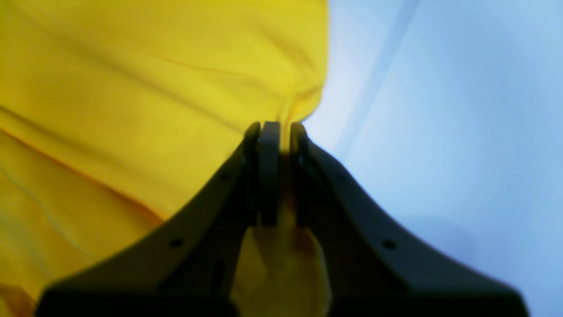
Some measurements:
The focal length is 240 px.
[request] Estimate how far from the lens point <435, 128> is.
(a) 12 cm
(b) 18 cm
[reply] (a)
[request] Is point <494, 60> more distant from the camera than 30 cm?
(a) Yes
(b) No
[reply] (b)
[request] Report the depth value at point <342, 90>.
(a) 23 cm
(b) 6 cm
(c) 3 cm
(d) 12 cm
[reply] (d)
